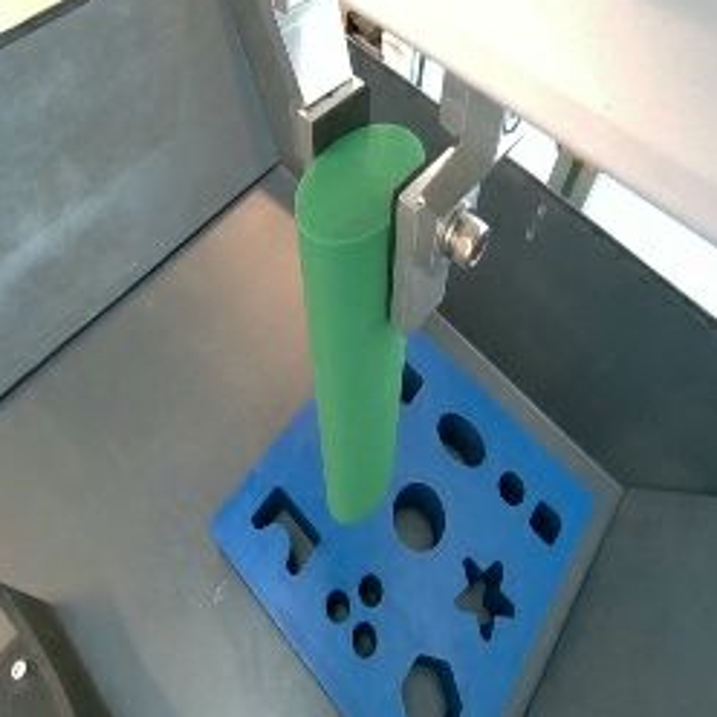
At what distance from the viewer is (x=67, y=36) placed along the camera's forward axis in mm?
454

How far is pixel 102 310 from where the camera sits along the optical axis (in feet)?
1.58

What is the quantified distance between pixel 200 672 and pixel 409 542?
0.19 m

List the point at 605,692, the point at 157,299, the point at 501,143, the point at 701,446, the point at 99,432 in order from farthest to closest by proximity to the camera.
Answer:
the point at 157,299 → the point at 99,432 → the point at 701,446 → the point at 605,692 → the point at 501,143

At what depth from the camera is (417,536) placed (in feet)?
1.34

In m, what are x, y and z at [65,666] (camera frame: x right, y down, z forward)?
(-0.215, 0.169, 0.326)

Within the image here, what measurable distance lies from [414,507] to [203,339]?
25.6 centimetres

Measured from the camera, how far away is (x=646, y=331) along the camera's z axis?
1.231 feet

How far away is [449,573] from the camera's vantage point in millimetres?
353

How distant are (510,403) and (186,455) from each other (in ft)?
1.07

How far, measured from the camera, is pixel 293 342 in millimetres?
485

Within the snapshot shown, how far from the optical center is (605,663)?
34.9 cm

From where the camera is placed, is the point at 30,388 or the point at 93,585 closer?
the point at 93,585

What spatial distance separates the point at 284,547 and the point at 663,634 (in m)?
0.29

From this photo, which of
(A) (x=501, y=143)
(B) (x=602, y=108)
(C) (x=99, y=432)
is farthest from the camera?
(C) (x=99, y=432)

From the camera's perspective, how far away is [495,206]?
0.42 m

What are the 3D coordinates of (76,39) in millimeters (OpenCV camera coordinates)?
(-293, -249, 458)

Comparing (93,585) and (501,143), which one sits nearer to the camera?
(501,143)

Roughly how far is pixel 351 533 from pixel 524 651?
144 millimetres

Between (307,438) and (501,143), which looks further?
(307,438)

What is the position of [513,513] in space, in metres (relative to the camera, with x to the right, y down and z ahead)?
(0.128, 0.096, 0.374)

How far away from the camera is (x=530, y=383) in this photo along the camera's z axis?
46.6 cm

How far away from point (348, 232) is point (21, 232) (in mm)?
470
